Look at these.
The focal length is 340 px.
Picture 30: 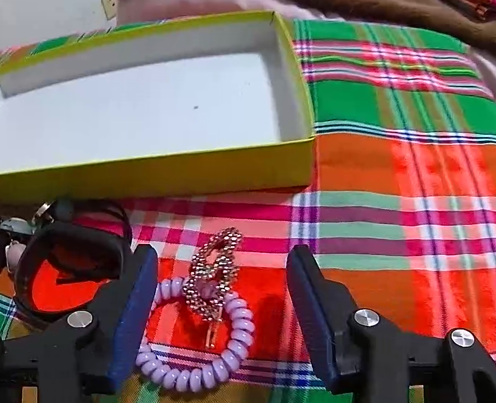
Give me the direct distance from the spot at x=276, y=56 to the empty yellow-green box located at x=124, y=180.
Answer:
about 5.9 inches
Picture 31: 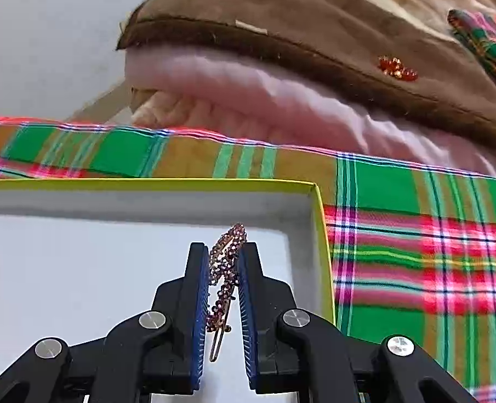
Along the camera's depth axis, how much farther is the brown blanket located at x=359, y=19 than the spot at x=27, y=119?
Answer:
about 4.0 inches
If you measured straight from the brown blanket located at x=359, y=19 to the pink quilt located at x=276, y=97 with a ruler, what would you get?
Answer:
about 7.9 inches
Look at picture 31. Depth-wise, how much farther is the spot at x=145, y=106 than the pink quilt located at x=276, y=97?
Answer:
about 3.5 inches
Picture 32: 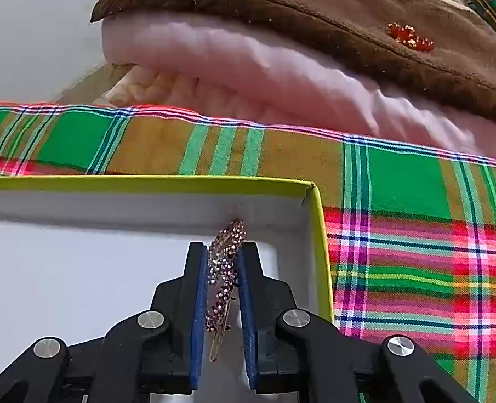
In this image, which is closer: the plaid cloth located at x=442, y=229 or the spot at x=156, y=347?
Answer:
the spot at x=156, y=347
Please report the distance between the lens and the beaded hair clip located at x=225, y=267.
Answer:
about 5.3 inches
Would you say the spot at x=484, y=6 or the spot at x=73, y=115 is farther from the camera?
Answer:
the spot at x=484, y=6
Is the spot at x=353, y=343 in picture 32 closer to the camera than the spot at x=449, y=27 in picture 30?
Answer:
yes
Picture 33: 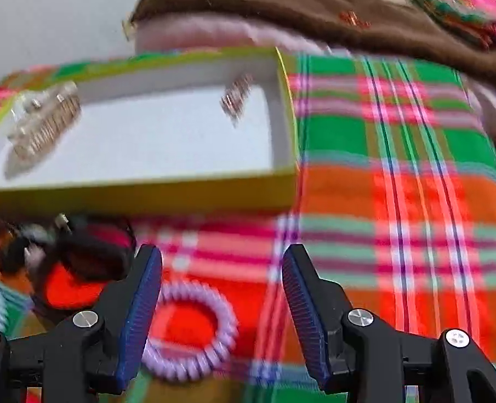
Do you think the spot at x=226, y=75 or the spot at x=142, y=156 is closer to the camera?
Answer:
the spot at x=142, y=156
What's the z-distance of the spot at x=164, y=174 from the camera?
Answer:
about 8.8 inches
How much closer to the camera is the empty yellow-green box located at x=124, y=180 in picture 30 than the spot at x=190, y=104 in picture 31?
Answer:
9.8 inches
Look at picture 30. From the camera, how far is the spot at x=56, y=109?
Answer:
about 9.2 inches
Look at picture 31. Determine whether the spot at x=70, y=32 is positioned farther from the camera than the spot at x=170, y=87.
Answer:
yes
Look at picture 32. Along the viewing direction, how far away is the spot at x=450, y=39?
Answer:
about 11.8 inches
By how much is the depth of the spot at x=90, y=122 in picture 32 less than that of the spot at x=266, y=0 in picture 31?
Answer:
7.4 inches
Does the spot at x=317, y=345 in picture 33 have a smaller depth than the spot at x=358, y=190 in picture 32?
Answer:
yes
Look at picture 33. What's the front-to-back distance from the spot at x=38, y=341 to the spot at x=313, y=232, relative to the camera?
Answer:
about 4.6 inches
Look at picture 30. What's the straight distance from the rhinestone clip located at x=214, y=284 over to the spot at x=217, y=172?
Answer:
about 2.1 inches
